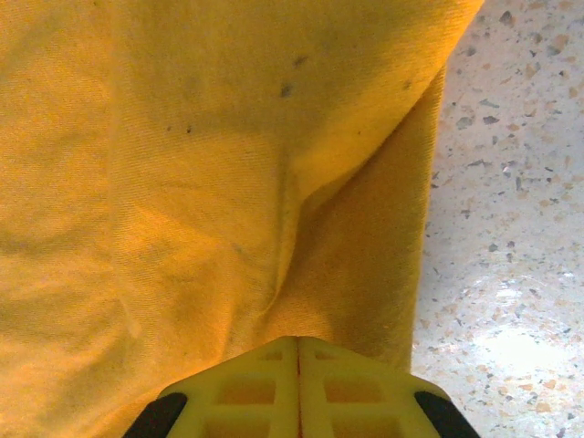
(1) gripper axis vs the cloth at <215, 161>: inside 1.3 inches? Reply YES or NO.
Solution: NO
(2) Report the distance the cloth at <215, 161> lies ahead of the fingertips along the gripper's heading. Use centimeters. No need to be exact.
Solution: 3
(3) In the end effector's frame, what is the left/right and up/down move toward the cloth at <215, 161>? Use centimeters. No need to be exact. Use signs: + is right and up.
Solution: (-2, 4)
